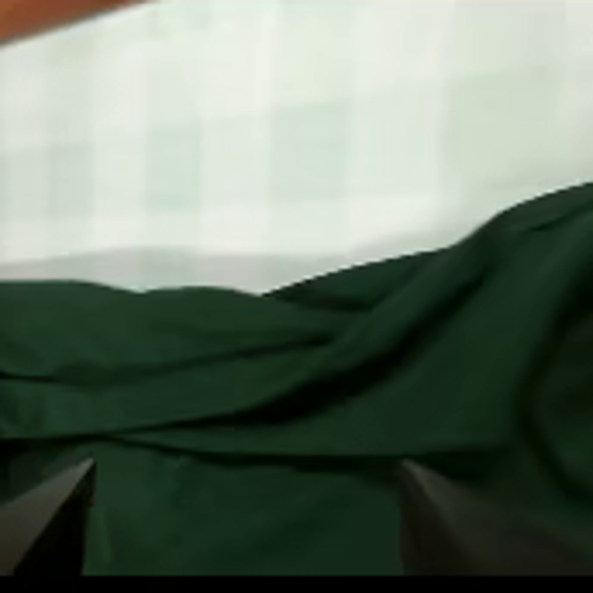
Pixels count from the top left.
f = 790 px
Prompt: Report the depth value at the spot at [391, 467]. Reply in plain English.
Response: 283 millimetres or so.

Prompt: Would you say the spot at [49, 467] is behind the spot at [411, 487], depth-wise, from the camera's view? Write 1 for yes and 0 for no.
Response: 1

Prompt: Is the separation between the spot at [84, 477] and the camera under 100 millimetres? Write 1 for yes and 0 for no.
Response: 0

Prompt: does the spot at [443, 484] sit closer to the lens than the spot at [12, 522] does
Write 1 for yes and 0 for no.
Response: 0

Prompt: Could you estimate how far the spot at [449, 501] is from the camera? Reply in plain English.
Response: That's 167 millimetres.

Prompt: Determine the distance from the spot at [449, 501] to the spot at [391, 467]. Reply in plain English.
Response: Looks like 117 millimetres.

Prompt: Checking: how far is the spot at [12, 522] from the spot at [84, 477]? Reply in plain English.
Response: approx 35 millimetres

